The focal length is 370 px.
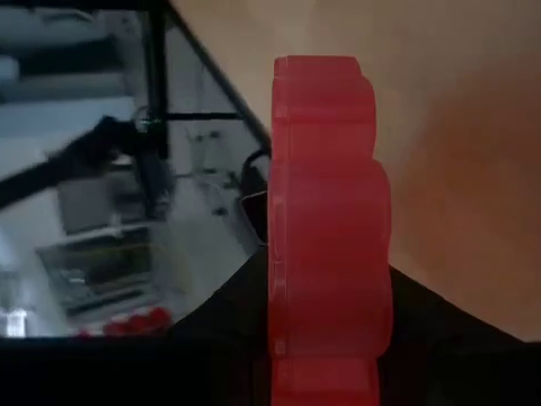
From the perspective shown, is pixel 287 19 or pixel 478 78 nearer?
pixel 478 78

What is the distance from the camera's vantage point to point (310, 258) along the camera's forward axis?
0.220 ft

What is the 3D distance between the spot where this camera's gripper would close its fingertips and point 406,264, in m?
0.087

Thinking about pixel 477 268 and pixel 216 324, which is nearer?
pixel 216 324

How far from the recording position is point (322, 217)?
0.068 meters

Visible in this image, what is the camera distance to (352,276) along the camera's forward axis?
0.066 meters

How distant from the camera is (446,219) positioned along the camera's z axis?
0.149 metres

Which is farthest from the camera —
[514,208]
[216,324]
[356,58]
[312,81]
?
[356,58]

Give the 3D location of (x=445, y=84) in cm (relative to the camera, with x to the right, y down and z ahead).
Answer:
(6.7, -4.5, 13.6)

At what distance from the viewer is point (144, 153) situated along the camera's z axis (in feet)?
2.189

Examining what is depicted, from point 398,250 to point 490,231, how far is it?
0.177 ft

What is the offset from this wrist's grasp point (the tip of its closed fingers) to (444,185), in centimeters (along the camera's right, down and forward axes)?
(5.6, -2.6, 3.8)

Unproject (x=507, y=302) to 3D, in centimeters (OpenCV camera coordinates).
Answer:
(8.8, 3.7, 13.1)

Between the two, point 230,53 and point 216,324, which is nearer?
point 216,324

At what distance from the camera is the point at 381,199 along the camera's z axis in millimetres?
69

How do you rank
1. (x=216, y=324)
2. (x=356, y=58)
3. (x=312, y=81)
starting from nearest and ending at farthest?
(x=216, y=324) → (x=312, y=81) → (x=356, y=58)

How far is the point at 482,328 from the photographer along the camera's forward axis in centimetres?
6.2

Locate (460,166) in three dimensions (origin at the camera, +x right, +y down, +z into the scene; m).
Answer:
(0.073, -0.014, 0.138)

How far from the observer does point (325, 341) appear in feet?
0.217

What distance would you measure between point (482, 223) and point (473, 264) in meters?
0.018

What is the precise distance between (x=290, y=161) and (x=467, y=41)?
0.094 meters

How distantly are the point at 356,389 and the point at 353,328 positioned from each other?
0.014 metres

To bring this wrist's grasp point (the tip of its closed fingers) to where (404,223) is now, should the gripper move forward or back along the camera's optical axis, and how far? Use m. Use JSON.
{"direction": "forward", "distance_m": 0.064}

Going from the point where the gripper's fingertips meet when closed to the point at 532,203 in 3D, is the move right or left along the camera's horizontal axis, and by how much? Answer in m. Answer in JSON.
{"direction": "right", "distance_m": 0.070}

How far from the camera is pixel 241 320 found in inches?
2.58

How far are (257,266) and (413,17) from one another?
11.9 centimetres

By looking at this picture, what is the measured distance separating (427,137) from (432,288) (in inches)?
2.70
